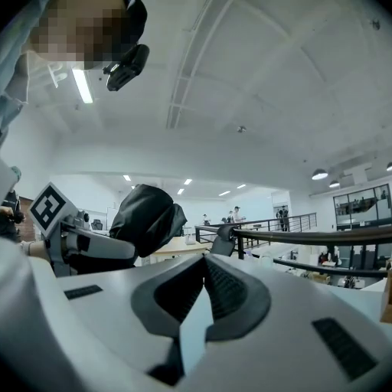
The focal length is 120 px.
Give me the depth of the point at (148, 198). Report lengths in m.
About 0.21 meters.

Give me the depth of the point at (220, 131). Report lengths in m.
About 3.06 meters.

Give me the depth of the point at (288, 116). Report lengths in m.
About 2.13 meters.

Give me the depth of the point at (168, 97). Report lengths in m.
About 2.03 meters.

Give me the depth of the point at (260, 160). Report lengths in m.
About 3.54 meters.

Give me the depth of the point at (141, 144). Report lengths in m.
About 2.61 meters.

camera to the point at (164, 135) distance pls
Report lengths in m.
About 2.76 meters.

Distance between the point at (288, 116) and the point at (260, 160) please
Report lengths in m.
About 1.69 meters.

